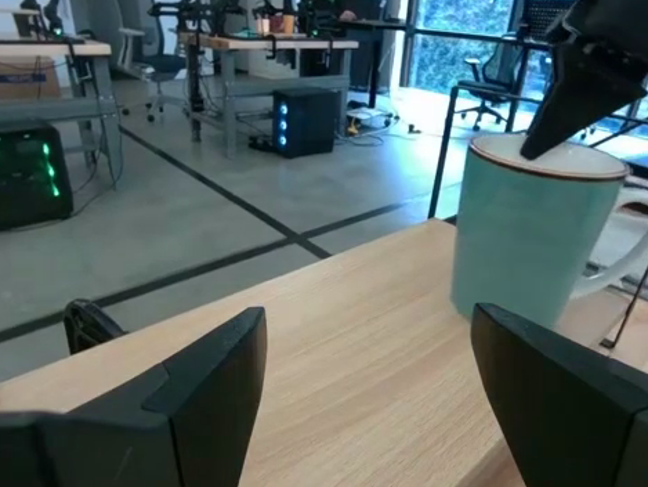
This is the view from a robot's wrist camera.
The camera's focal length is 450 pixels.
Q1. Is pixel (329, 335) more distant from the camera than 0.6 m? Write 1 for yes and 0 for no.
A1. 0

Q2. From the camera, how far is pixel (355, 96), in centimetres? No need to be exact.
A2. about 477 cm

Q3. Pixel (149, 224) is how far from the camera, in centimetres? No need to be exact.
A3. about 233 cm

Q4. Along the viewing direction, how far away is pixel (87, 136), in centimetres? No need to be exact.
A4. about 317 cm

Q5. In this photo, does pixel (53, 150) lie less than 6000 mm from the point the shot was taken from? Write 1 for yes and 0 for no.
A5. 1

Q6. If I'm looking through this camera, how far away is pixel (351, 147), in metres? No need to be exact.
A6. about 3.82 m

